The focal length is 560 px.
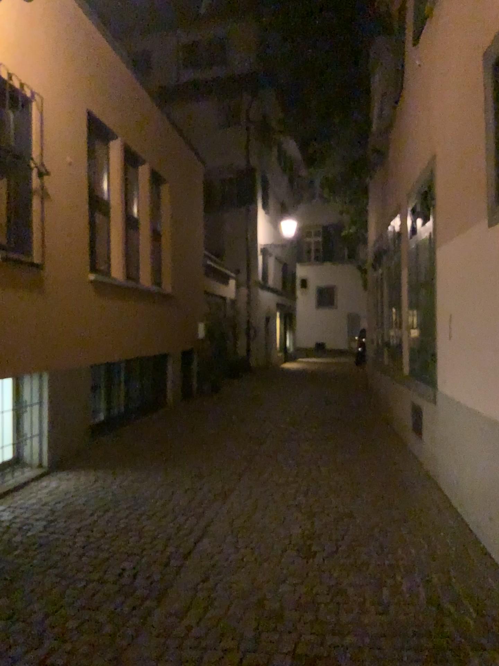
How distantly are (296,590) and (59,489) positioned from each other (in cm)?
259

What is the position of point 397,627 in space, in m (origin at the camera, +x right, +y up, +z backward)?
(0.74, -1.49, -2.77)

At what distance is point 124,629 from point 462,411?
2861 mm

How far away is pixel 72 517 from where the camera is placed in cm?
428

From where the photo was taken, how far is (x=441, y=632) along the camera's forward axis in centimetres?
270

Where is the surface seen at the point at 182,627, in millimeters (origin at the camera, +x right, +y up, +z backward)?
(-338, -1531, -2844)

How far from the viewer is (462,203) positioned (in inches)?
165

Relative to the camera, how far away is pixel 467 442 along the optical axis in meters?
4.20

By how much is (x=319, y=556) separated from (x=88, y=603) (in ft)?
4.72

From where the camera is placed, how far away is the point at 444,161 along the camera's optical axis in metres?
4.36

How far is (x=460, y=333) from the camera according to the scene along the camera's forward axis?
14.4 feet

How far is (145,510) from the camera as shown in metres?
4.51

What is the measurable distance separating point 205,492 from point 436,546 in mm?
2075

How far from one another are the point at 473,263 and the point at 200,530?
2.81 meters

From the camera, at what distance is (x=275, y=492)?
195 inches

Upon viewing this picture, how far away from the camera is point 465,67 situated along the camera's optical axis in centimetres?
394

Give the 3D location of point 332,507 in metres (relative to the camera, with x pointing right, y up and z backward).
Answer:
(0.68, -1.46, -4.49)
